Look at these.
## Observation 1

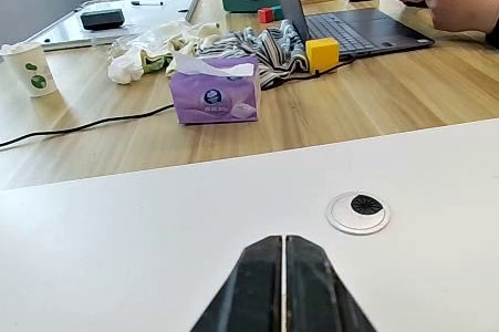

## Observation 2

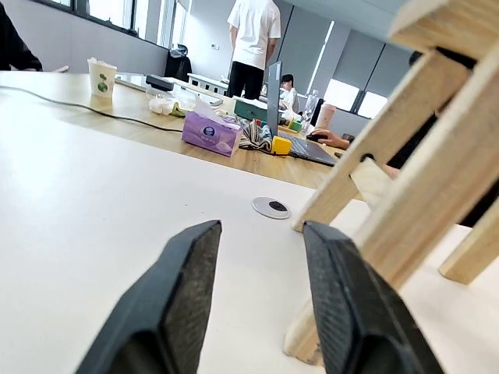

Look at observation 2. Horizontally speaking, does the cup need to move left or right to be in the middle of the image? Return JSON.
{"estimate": "right"}
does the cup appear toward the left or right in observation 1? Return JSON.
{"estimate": "left"}
